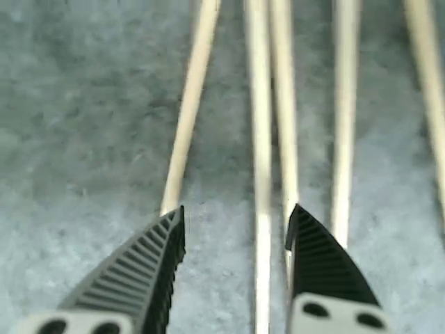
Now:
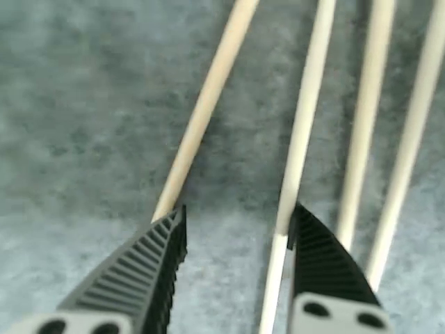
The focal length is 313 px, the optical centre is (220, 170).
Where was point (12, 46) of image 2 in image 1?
out of view
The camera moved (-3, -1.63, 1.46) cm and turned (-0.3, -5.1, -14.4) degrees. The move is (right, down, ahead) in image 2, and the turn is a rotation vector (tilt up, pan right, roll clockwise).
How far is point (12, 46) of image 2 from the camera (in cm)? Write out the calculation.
Match in image 1: out of view, so can't triangulate
Depth by eye ≈ 12.7 cm
